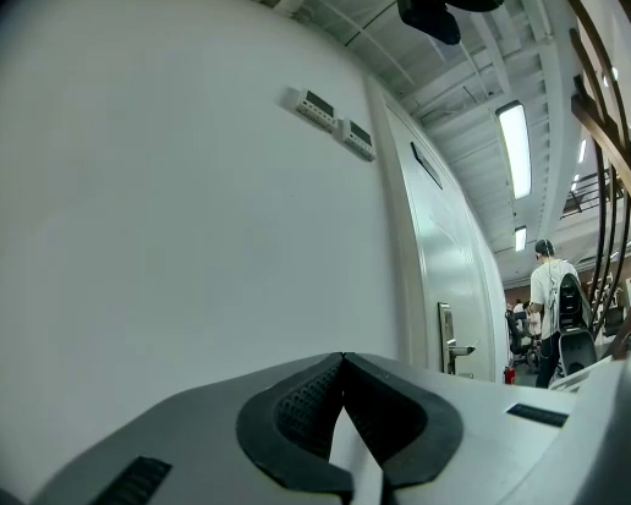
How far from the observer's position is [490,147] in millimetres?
1293

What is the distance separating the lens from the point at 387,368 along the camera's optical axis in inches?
2.99

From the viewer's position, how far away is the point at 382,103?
1.799ft

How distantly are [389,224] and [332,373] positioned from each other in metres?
0.327

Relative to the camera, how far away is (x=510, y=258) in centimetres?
307.8

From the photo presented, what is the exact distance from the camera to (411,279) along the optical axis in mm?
317

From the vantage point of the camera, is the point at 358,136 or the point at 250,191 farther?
the point at 358,136

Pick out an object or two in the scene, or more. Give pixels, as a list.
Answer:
- person (552, 307)

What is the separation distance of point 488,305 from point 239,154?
1483 millimetres

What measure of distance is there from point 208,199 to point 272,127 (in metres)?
0.154

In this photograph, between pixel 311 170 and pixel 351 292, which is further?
pixel 311 170

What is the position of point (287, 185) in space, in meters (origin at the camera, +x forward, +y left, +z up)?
(0.230, 0.036, 0.085)

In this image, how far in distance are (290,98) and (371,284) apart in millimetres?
359

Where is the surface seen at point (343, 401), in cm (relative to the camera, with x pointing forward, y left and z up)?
(8.8, -1.4, -8.8)

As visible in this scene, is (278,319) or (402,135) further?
(402,135)

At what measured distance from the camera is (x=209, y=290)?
14.7cm

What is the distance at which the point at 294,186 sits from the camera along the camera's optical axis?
0.772 feet

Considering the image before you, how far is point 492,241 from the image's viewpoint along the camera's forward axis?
292.9 centimetres
